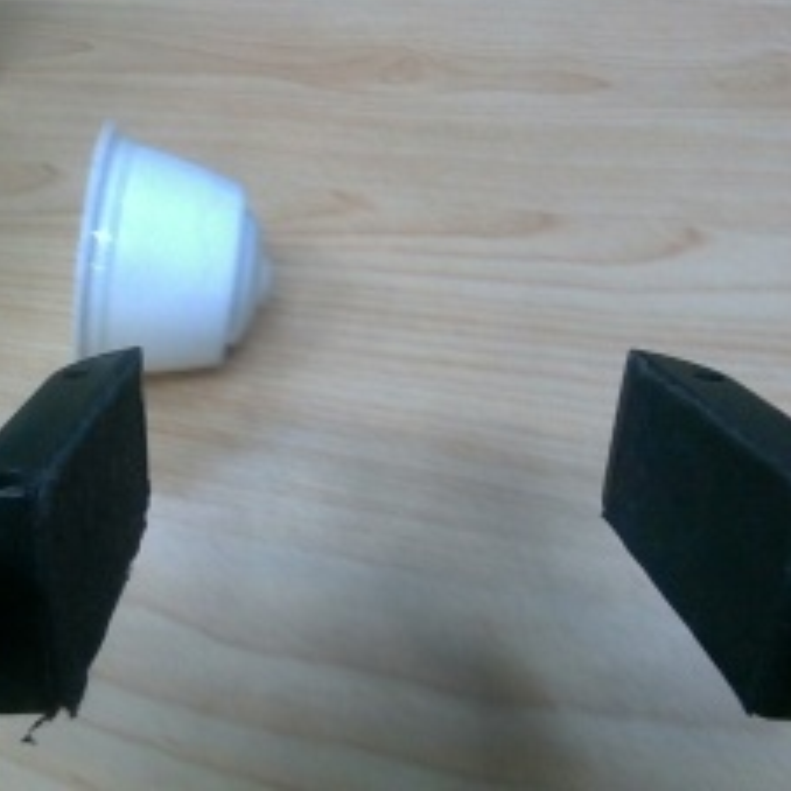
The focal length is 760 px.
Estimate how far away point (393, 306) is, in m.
0.173
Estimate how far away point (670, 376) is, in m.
0.089
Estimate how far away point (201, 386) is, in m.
0.165
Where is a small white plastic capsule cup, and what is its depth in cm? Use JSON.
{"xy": [173, 281], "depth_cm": 13.9}
